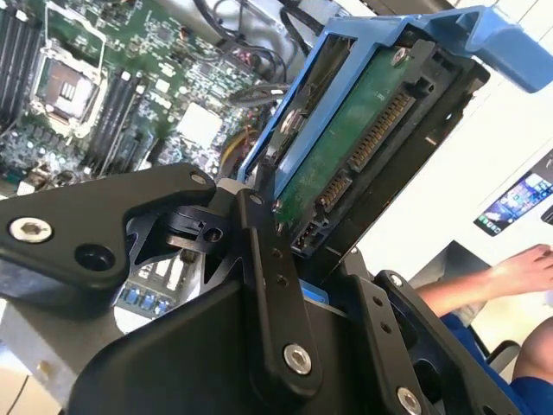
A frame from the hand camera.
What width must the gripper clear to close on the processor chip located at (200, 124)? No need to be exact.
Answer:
0.05 m
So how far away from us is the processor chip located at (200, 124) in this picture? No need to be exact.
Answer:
0.45 m
